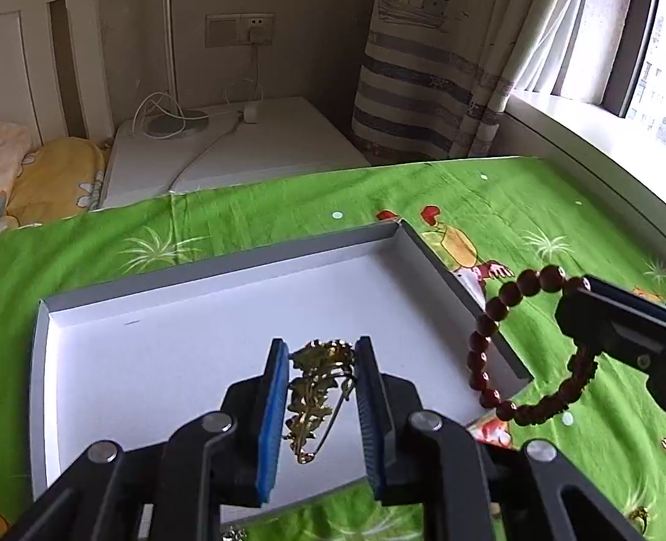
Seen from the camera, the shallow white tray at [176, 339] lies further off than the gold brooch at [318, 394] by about eleven centimetres.
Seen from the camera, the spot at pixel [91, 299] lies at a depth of twenty-three centimetres.
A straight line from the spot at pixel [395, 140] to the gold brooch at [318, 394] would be seventy-four centimetres long.
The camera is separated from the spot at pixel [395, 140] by seventy-eight centimetres.
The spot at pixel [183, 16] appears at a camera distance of seventy-one centimetres.
